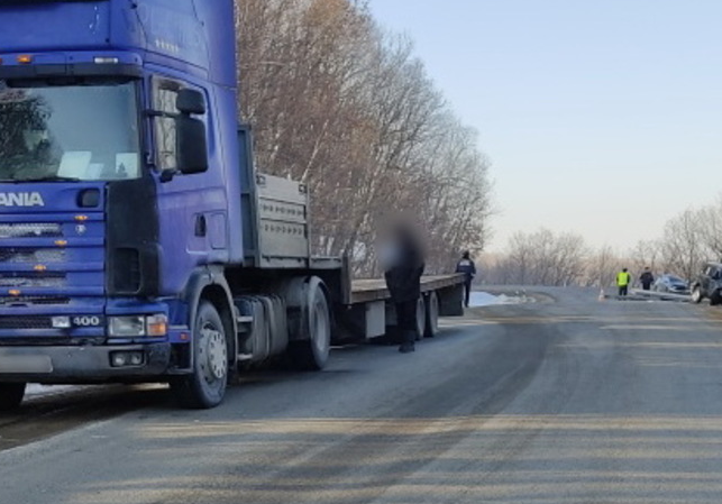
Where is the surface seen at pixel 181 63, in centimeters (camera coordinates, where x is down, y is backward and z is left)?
(-185, -1042, 176)

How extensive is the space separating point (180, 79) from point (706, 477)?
19.8 feet

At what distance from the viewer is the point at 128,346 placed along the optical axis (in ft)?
31.1

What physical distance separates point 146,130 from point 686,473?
535 centimetres

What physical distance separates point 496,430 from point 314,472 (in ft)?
7.25

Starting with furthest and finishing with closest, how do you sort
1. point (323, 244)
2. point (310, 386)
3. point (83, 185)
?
point (323, 244), point (310, 386), point (83, 185)

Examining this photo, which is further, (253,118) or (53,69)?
(253,118)

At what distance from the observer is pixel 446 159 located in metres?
79.1

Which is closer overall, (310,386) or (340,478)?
(340,478)

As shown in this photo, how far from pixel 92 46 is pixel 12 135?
1.06 metres

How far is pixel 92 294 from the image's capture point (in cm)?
941

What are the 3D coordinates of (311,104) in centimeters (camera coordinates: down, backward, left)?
(-589, -4243, 198)

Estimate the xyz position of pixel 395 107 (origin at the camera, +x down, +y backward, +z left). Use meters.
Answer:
(-8.49, -61.95, -2.04)

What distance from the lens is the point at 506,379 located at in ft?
41.8

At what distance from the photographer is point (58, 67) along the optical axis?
9464 millimetres

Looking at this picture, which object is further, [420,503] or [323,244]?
[323,244]

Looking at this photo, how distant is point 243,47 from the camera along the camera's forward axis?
112 feet

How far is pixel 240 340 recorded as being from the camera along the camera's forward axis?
1189 cm

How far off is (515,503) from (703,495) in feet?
4.25

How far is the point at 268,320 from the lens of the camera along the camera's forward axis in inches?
502

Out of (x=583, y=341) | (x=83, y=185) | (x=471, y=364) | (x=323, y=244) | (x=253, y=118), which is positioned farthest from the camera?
(x=253, y=118)

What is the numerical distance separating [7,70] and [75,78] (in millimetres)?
613

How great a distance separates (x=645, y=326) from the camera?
2351 cm
